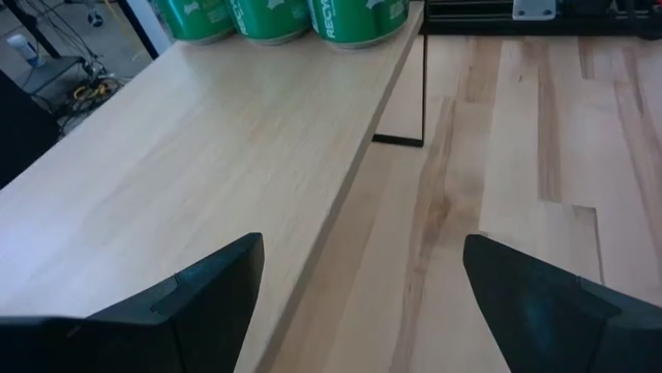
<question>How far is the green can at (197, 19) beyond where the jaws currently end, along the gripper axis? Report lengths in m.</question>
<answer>I'd say 0.172m.</answer>
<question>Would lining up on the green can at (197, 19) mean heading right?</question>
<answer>No.</answer>
